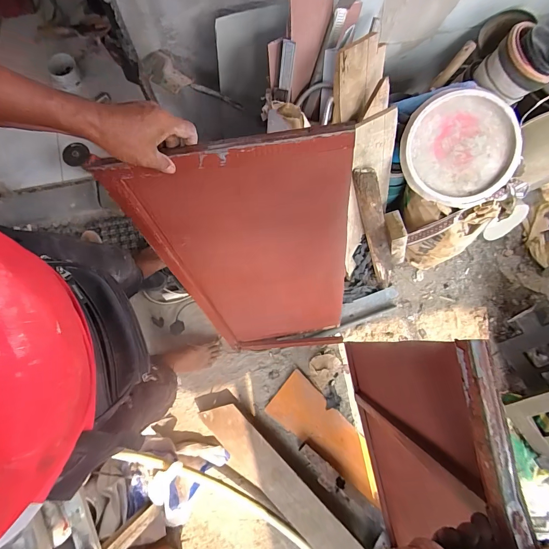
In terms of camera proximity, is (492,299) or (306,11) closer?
(306,11)

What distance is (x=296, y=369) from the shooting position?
1279 millimetres

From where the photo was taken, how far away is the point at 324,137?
0.48 meters

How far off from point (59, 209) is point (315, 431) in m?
1.32

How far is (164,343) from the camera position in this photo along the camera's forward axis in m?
1.25

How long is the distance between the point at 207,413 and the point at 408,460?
27.06 inches

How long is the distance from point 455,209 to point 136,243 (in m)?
1.15

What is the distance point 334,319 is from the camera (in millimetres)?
1210

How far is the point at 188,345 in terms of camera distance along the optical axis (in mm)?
1246

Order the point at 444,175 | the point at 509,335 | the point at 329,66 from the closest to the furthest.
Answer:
the point at 329,66 → the point at 444,175 → the point at 509,335

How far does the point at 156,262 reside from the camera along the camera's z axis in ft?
4.09

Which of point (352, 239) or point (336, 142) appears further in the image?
point (352, 239)

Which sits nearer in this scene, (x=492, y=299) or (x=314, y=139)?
(x=314, y=139)

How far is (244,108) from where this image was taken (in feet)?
3.13

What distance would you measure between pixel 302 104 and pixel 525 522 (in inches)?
36.82

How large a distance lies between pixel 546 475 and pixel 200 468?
1.24 metres

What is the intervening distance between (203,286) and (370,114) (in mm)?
643

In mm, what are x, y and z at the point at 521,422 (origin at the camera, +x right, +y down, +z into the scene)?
(903, 544, 1202)

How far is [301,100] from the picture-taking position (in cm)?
89.8

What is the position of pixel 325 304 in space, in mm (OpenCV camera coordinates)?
(161, 95, 1042)

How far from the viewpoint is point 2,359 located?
241 mm

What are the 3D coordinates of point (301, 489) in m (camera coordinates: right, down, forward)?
(0.093, 0.748, 1.142)

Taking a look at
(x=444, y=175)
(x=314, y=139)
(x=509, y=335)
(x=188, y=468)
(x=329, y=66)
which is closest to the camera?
(x=314, y=139)
